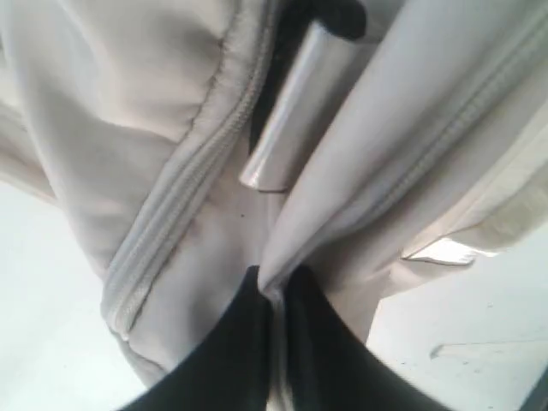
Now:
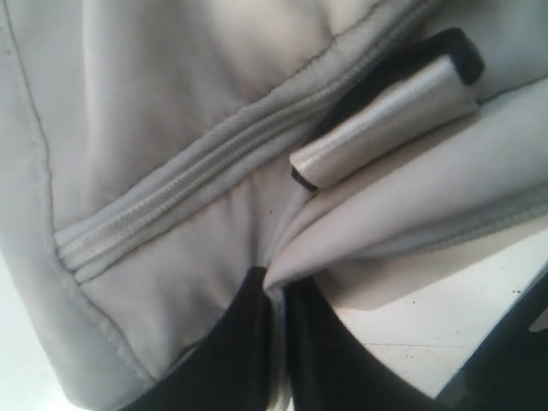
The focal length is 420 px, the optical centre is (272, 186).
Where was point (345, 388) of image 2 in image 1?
on the gripper
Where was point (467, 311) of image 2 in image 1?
[539, 306]
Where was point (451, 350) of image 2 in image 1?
[532, 340]
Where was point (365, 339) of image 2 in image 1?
[445, 338]
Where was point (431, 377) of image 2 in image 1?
[517, 364]
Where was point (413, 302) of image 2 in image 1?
[484, 305]
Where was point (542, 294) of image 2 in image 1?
out of view
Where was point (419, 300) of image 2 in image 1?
[488, 303]
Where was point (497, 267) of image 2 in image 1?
out of view
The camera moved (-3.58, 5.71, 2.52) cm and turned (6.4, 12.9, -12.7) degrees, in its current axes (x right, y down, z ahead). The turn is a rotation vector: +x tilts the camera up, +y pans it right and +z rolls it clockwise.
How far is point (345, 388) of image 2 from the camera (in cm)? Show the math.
Same point in image 1: it moves with the camera, so can't triangulate
Depth ≈ 6.5 cm
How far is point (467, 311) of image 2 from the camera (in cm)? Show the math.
Same point in image 1: (539, 306)
Lens distortion: small
With the camera's turn undone = (539, 306) rotated by (-6.4, -12.9, 12.7) degrees = (395, 387)
Shift in y = 387 - 311 = 76 px
Pixels from centre = 387 - 186 = 201 px
Depth = (focal length * move down - pixels from centre * move ahead) / shift = (420 * 5.71 - 201 * 2.52) / 76 = (2398.2 - 506.52) / 76 = 1891.68 / 76 = 24.9 cm
